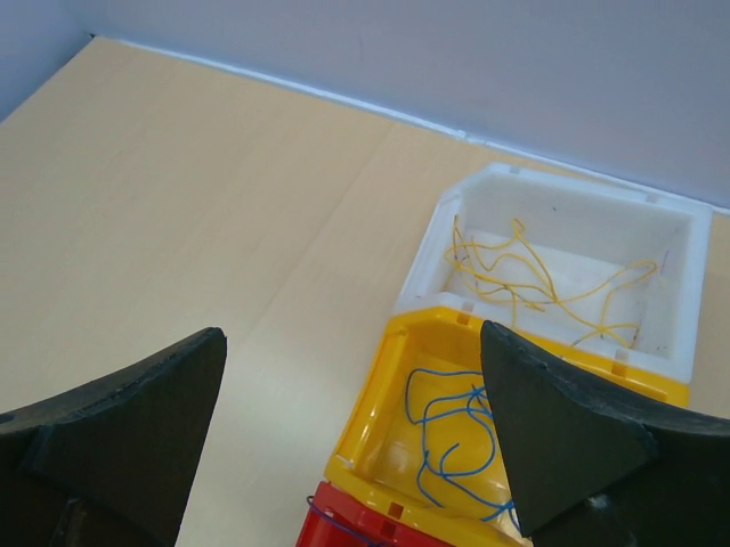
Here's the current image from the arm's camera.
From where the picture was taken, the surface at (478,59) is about 14.7 in away.
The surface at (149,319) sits 16.1 in from the camera.
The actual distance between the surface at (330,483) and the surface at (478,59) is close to 13.5 in.
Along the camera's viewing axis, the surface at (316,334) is 14.7 in out.
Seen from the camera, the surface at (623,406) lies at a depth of 3.1 in.
